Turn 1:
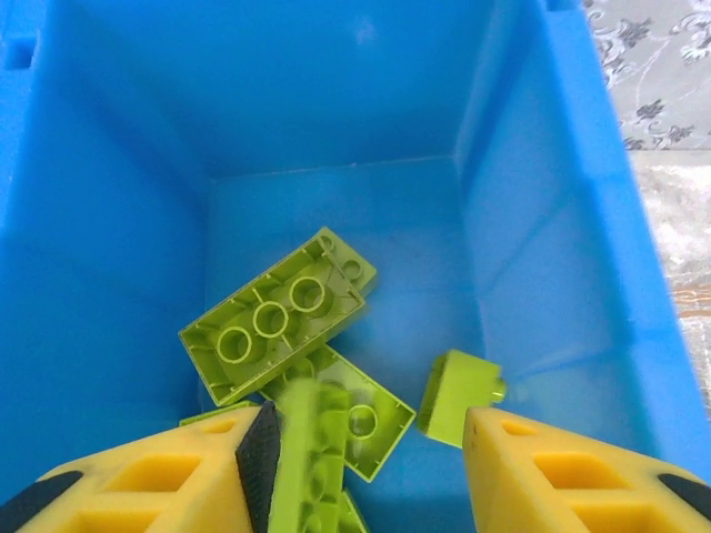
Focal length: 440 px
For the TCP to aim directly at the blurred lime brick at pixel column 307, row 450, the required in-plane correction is 2.0 centimetres to the left and 4.8 centimetres down.
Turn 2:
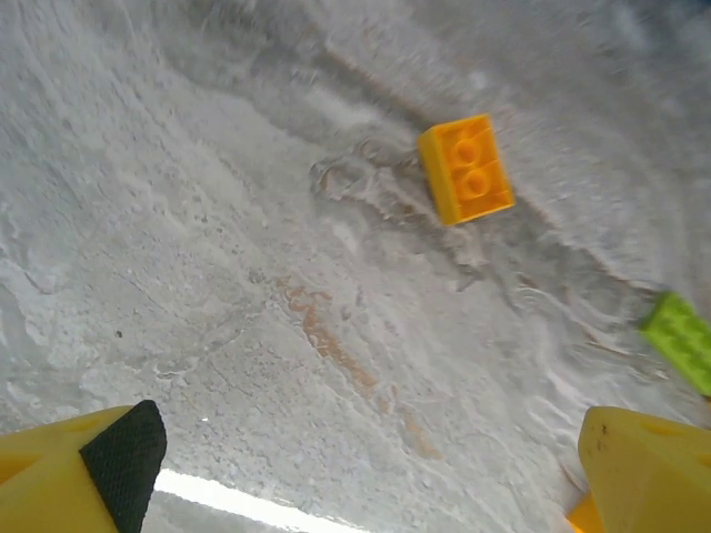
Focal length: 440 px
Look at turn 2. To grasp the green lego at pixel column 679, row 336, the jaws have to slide right.
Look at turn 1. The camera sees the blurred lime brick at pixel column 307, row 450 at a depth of 14.8 centimetres.
